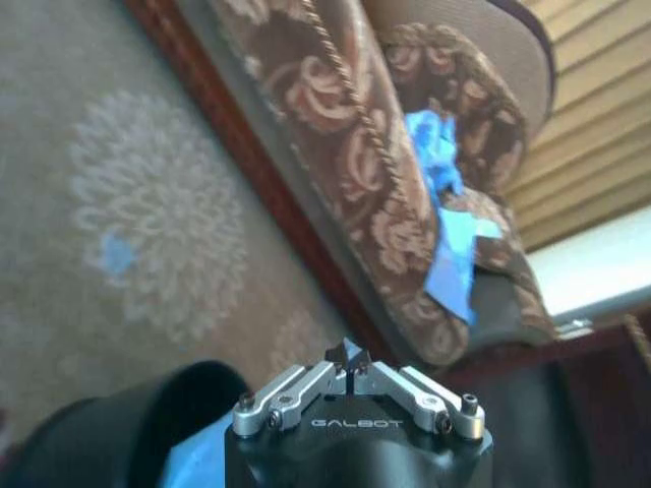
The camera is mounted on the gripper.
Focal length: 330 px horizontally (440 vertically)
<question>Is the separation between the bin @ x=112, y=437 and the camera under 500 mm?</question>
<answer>yes</answer>
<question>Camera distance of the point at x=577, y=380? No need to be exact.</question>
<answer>about 606 mm</answer>
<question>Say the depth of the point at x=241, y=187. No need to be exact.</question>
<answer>about 965 mm</answer>
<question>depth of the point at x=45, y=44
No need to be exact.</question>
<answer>about 594 mm</answer>
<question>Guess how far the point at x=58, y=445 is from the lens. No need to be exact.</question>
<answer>about 400 mm</answer>
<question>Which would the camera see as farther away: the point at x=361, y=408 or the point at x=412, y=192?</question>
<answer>the point at x=412, y=192</answer>
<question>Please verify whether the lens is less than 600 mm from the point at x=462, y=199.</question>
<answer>no</answer>
